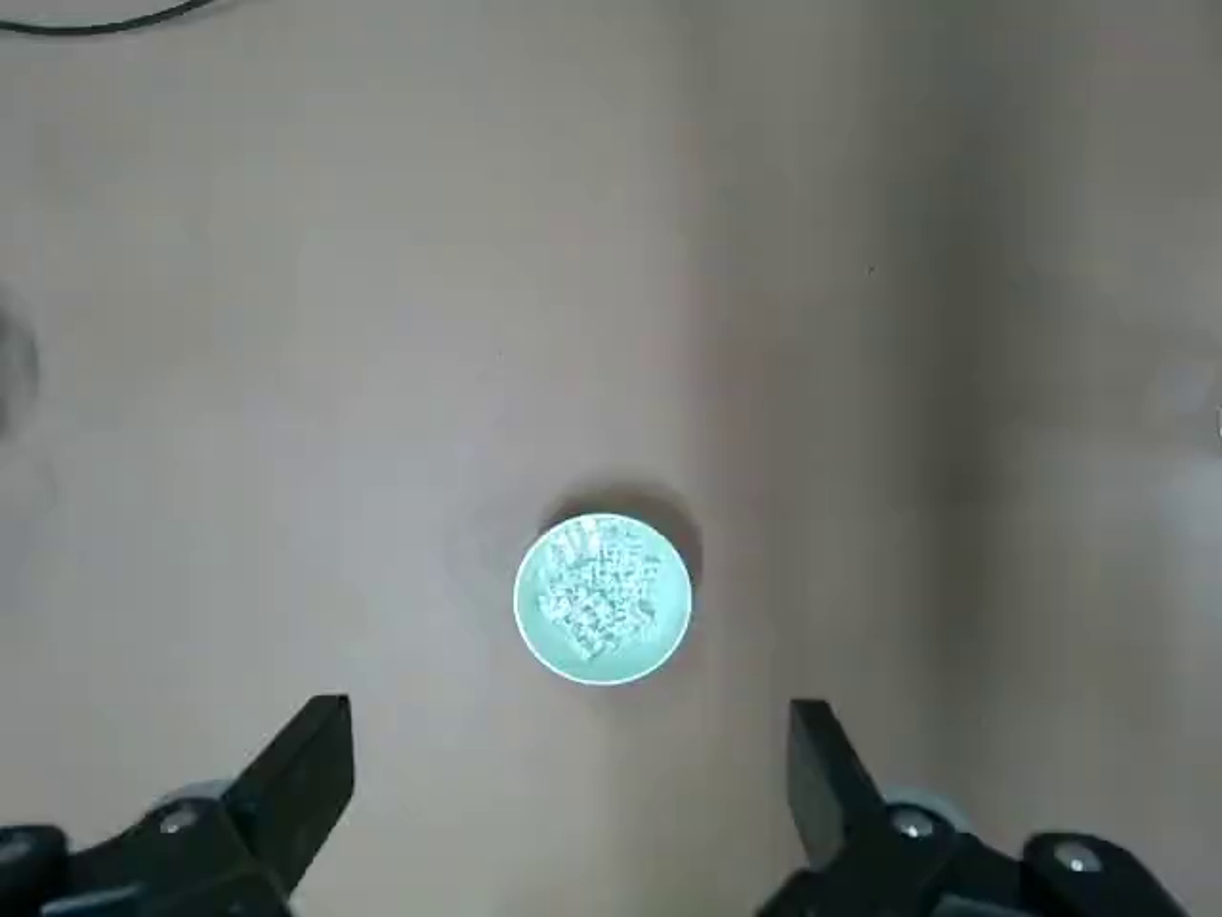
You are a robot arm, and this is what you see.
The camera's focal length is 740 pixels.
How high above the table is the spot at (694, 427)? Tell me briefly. Relative to the table, the height of the spot at (694, 427) is 0.0 cm.
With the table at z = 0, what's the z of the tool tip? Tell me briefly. To bring its tips level with the table, the hand must descend 45.2 cm.
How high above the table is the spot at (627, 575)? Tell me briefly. Measured up from the table, the spot at (627, 575) is at 1.8 cm.
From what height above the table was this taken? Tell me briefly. The lens's height over the table is 60.0 cm.
